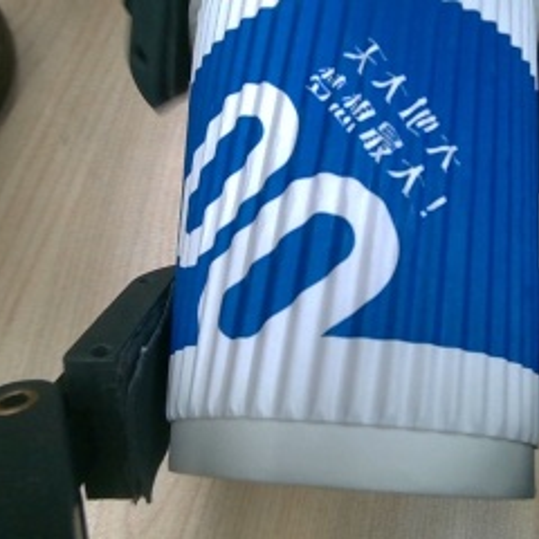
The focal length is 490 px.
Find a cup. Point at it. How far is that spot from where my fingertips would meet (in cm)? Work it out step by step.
Where the fingertips would meet: at (341, 297), depth: about 11.2 cm
Cup: at (358, 259), depth: about 6.0 cm
Forward = object depth - fingertip depth = 6.0 - 11.2 = -5.2 cm
Right of the fingertips: about -0.3 cm
Down from the fingertips: about -0.8 cm
Total distance = sqrt(forward^2 + right^2 + down^2) = sqrt((-5.2)^2 + (-0.3)^2 + (-0.8)^2) = 5.3 cm
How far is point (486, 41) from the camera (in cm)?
6.7
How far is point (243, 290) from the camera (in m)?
0.063
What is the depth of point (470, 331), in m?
0.061
